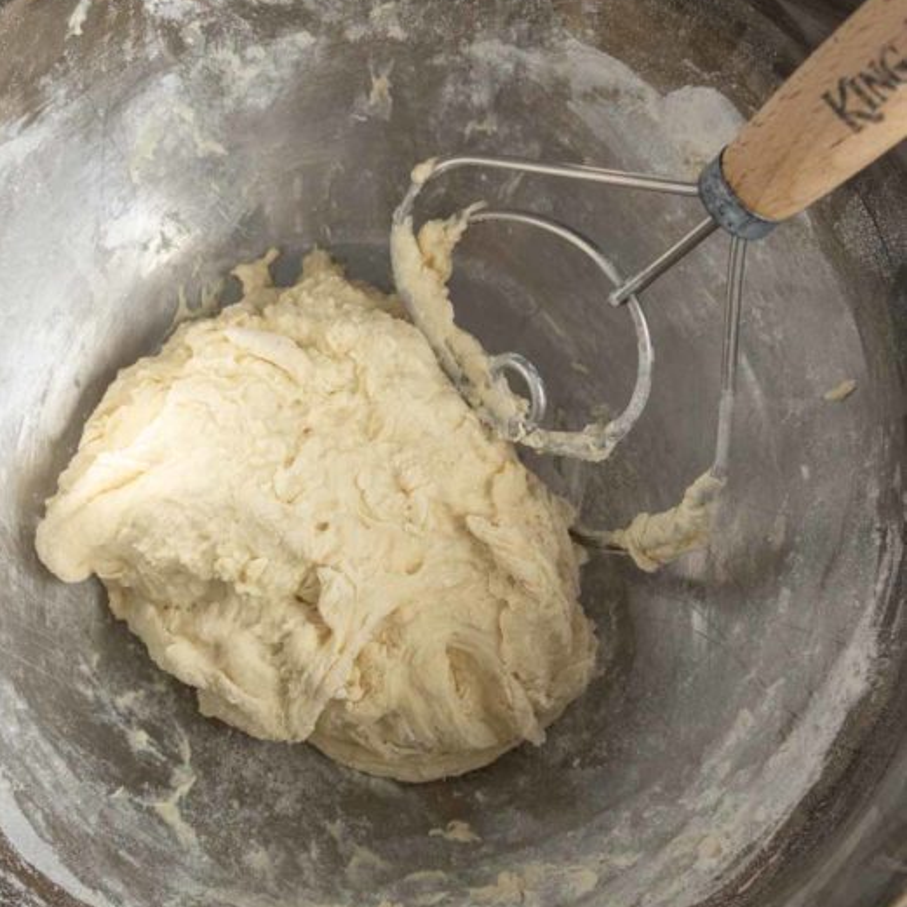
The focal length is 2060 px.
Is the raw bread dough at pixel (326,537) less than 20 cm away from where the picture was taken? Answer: nope
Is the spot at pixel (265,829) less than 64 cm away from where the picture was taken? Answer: yep
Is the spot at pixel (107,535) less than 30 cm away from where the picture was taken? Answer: nope
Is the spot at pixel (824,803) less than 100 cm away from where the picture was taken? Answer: yep
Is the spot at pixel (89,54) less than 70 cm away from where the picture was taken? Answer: yep
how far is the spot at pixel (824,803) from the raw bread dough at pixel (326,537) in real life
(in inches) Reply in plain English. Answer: The straight-line distance between the raw bread dough at pixel (326,537) and the spot at pixel (824,803) is 5.2 in.
